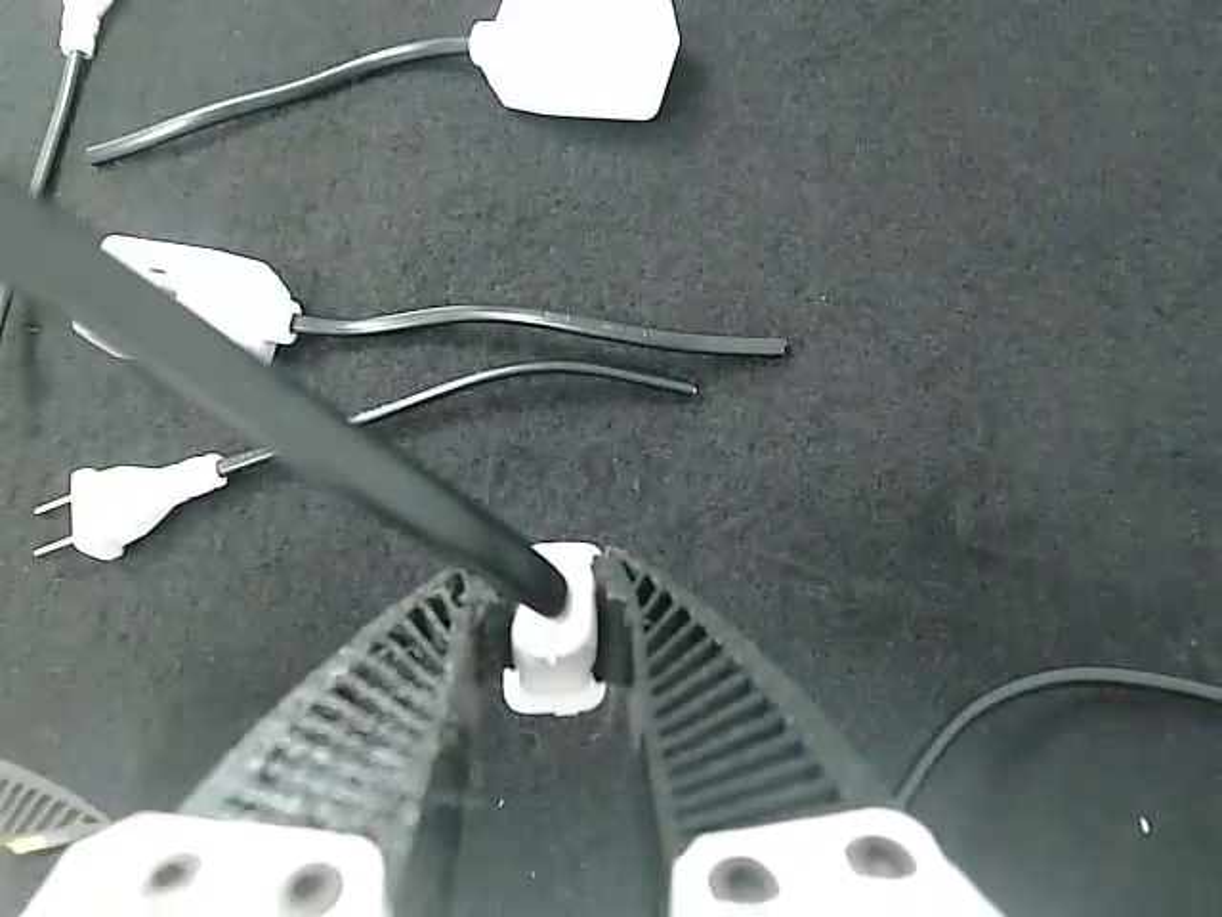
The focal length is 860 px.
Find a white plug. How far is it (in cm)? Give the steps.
Location: (556, 669)
Endpoints: (510, 628), (596, 628)
Size in the image = 596 − 510 = 86 px
Real size ≈ 1.2 cm
Depth = focal length × real size ÷ size in the image = 860 × 1.2 ÷ 86 = 12.0 cm
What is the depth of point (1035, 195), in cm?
21.1
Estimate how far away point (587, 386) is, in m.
0.22
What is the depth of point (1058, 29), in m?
0.22
